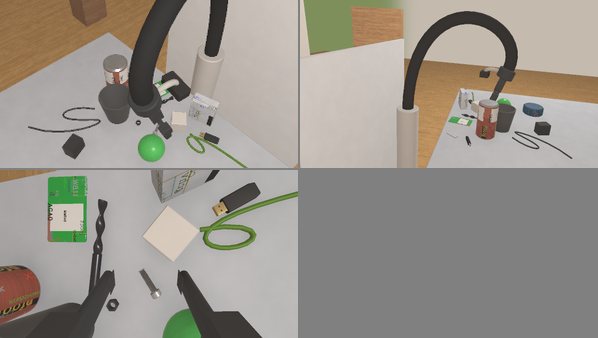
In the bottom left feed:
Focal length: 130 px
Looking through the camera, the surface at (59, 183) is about 16.5 cm away.
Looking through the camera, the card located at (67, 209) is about 16.5 cm away.
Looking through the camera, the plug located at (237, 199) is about 14.1 cm away.
